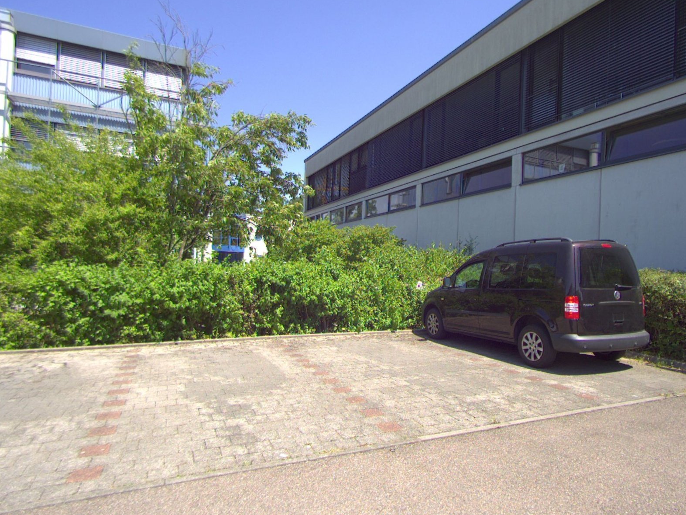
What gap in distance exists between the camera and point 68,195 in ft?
26.3

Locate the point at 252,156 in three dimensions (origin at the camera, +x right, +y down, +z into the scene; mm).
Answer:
(-2463, -2643, 11802)

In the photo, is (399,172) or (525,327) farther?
(399,172)

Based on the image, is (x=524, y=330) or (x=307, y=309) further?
(x=307, y=309)

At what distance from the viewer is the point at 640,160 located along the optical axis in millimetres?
9540

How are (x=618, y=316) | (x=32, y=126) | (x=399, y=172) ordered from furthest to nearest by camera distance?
1. (x=399, y=172)
2. (x=32, y=126)
3. (x=618, y=316)

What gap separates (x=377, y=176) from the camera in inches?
884

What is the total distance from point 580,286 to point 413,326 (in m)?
4.61

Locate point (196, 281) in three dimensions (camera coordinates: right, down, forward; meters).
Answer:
(-2.66, 0.42, 7.90)

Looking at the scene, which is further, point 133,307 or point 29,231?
point 29,231

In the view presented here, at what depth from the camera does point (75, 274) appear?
7.44 meters

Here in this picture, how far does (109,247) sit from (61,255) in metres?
1.29

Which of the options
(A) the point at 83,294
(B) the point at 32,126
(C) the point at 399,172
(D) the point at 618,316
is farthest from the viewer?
(C) the point at 399,172

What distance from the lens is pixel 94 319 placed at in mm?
7550

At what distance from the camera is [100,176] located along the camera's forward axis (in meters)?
8.14

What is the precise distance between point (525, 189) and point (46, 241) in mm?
11916

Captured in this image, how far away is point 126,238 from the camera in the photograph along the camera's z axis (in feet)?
27.8

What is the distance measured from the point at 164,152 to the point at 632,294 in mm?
8178

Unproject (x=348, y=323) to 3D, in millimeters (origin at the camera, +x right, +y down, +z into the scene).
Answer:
(136, 1369, 9242)

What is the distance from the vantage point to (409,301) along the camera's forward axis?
10021mm

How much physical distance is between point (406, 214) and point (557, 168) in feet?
25.3

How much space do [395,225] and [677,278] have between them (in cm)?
1400

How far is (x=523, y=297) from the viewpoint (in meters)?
6.40
